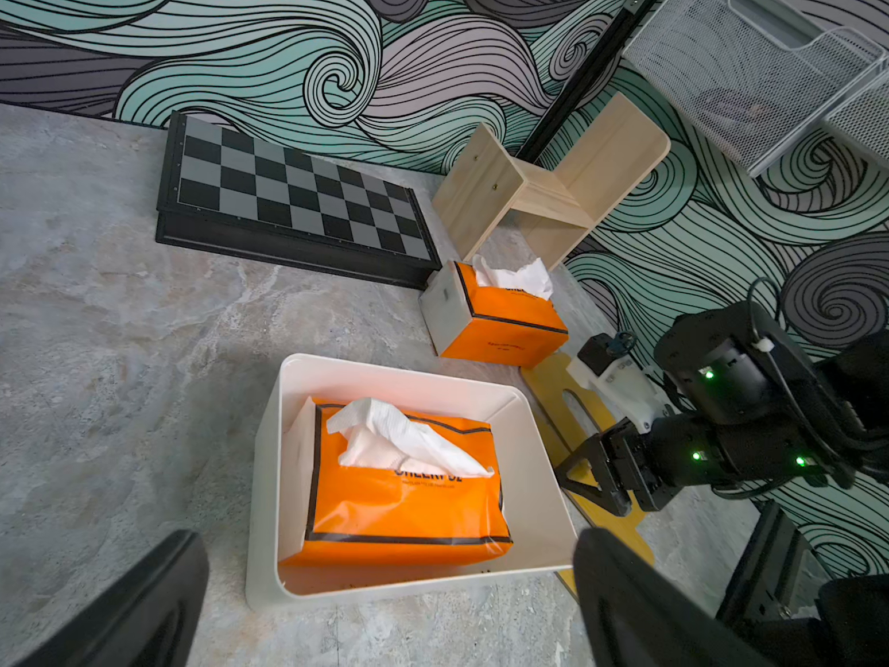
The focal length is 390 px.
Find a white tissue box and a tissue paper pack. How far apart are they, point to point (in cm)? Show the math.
White tissue box: at (310, 376), depth ≈ 26.8 cm
Tissue paper pack: at (402, 512), depth ≈ 25.1 cm
Difference across the image ≈ 10.3 cm
Depth difference = 26.8 - 25.1 = 1.7 cm
Distance = √(difference across the image² + depth difference²) = √(10.3² + 1.7²) = 10.4 cm
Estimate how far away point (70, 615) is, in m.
0.207
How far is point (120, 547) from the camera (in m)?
0.232
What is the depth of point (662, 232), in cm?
69.1
